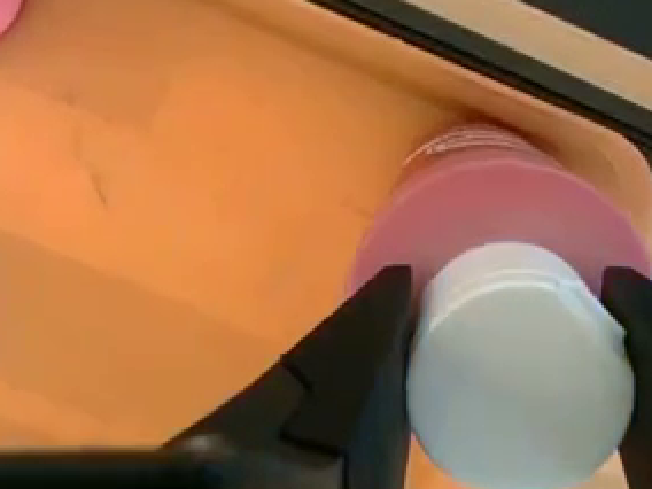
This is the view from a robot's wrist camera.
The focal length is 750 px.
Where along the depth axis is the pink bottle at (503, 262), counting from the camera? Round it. 4 inches
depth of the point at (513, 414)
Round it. 3 inches
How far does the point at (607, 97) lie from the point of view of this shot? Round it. 9 inches
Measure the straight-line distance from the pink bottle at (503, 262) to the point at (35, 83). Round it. 8 inches
